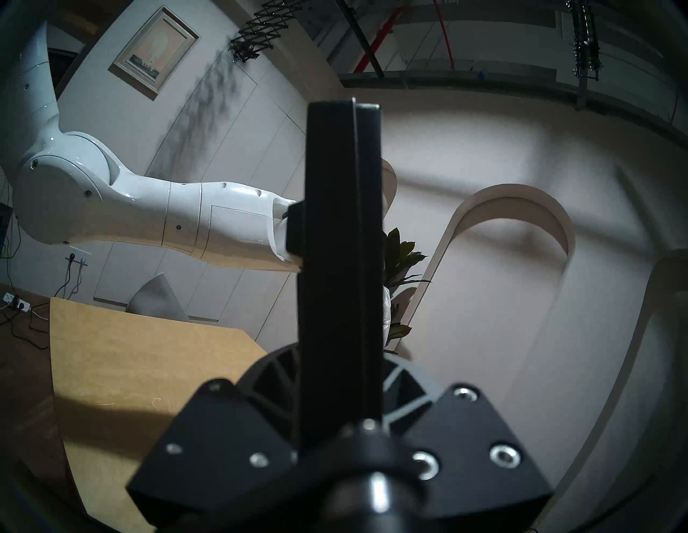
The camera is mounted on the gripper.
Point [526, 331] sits 1.5 metres from the camera.
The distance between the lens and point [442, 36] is 3.2 metres.
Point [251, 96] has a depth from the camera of 2.1 metres.
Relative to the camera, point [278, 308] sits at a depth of 2.6 metres.
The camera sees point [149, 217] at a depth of 0.3 metres.
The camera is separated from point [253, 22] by 1.5 metres.
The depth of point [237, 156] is 2.2 metres.
